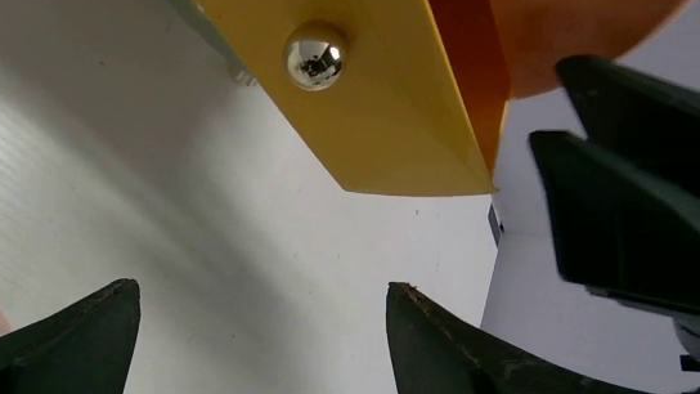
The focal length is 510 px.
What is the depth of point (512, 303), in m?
0.941
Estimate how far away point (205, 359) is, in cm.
33.8
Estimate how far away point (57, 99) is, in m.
0.243
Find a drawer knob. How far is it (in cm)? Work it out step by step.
Location: (315, 49)
Edges: (315, 25), (315, 90)
Size in pixels = 90 - 25 = 65 px
True size ≈ 2.1 cm
Depth = focal length * true size / size in pixels = 510 * 2.1 / 65 = 16.5 cm
